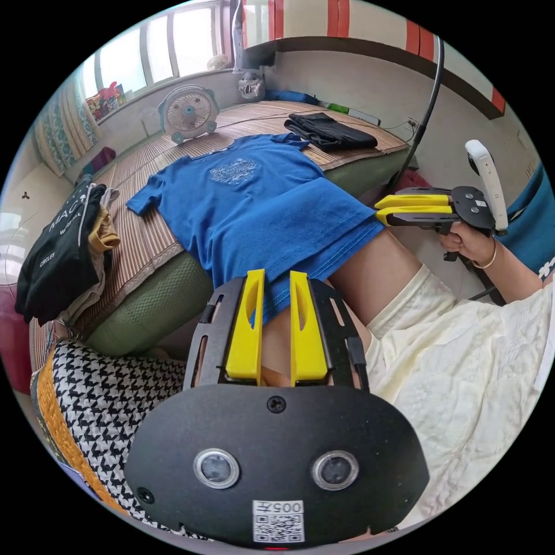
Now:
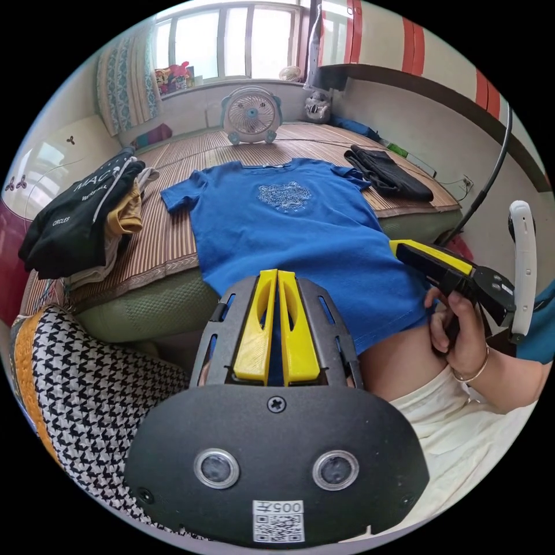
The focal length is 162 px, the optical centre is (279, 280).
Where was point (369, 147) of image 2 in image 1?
[307, 111]
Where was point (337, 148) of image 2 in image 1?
[277, 120]
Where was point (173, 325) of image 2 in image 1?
[174, 312]
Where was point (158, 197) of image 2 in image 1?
[124, 209]
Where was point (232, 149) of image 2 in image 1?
[178, 148]
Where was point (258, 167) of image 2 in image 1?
[205, 156]
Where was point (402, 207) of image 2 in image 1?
[347, 157]
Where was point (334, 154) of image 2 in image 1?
[274, 126]
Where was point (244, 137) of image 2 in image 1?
[187, 134]
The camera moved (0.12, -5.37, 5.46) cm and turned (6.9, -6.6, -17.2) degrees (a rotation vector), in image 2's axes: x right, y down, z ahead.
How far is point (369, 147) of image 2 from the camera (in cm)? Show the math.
Match in image 1: (307, 111)
Lens distortion: too large to triangulate
Depth by eye ≈ 87.4 cm
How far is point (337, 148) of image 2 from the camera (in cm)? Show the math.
Match in image 1: (277, 120)
Lens distortion: too large to triangulate
Depth by eye ≈ 72.7 cm
